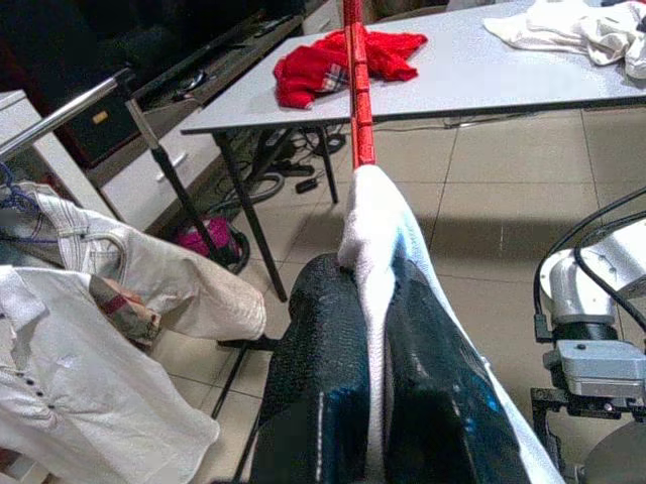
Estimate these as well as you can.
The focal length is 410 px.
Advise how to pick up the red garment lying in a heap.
Pinch a raised fold and lift gently
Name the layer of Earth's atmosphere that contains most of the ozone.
The stratosphere
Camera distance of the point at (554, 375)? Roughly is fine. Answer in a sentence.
It's 0.35 metres away.
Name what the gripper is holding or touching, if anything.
A piece of white fabric
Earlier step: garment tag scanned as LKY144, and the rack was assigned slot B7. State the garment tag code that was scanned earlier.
LKY144
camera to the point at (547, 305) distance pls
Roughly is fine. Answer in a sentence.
That's 0.37 metres.
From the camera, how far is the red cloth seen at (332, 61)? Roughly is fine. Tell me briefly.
Approximately 0.92 metres.
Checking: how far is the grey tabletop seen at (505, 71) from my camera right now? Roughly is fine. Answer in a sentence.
It's roughly 0.83 metres from the lens.
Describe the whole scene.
A black gripper in a tiled room holds white fabric beside a thin red bar. A pale table ahead has a red garment and some white cloth on it, and light-coloured clothes hang from a metal rack on the left. Part of a white robotic arm with black cables is visible on the right.
